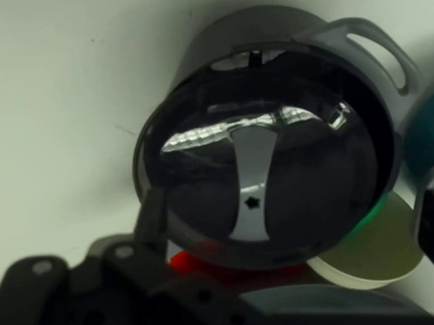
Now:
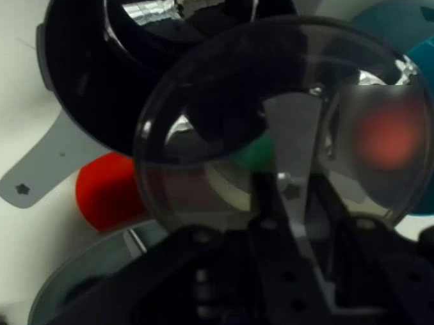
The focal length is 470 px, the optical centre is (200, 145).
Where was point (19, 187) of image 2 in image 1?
hidden
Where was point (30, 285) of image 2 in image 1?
out of view
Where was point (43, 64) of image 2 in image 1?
[149, 168]
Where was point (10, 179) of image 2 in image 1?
hidden
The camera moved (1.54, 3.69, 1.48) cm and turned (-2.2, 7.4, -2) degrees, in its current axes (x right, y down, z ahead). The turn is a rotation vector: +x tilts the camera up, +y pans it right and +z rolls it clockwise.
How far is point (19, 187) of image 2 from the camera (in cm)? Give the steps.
Match in image 1: hidden, so can't triangulate
Depth by eye: about 25.7 cm
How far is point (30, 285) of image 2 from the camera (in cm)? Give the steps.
Match in image 1: out of view, so can't triangulate
Depth by eye: about 37.1 cm
